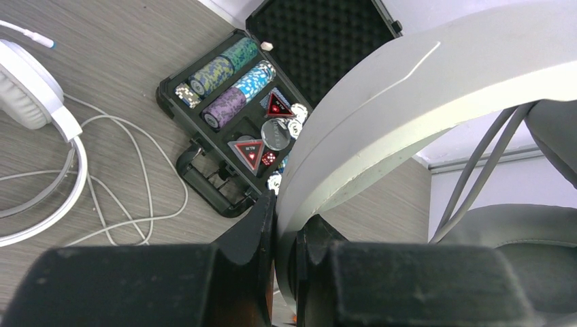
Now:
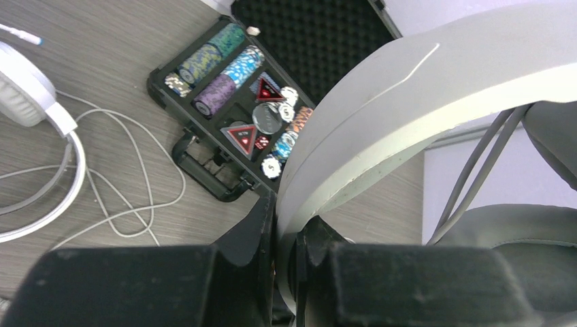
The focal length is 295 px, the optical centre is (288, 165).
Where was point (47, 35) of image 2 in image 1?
[61, 39]
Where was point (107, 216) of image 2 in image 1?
[105, 226]
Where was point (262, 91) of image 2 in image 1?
[272, 107]
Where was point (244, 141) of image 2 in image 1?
[251, 156]
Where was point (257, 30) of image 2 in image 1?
[271, 46]
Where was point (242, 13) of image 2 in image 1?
[257, 29]
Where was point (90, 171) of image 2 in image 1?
[91, 178]
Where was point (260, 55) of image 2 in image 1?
[272, 70]
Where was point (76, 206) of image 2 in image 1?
[74, 213]
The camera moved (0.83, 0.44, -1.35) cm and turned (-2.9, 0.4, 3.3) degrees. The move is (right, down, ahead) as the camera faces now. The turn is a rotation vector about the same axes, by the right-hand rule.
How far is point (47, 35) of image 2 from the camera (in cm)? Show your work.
Same point in image 1: (61, 39)
Lens distortion: small
With the camera's turn undone = (61, 39) rotated by (2.9, -0.4, -3.3) degrees = (45, 34)
Disparity in x = 45 - 47 = -2 px, too small to triangulate
Depth: about 41.3 cm
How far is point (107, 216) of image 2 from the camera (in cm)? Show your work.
Same point in image 1: (105, 226)
Lens distortion: small
With the camera's turn undone = (105, 226) rotated by (2.9, -0.4, -3.3) degrees = (107, 221)
Disparity in y = 221 - 216 = 5 px, too small to triangulate
Depth: about 41.2 cm
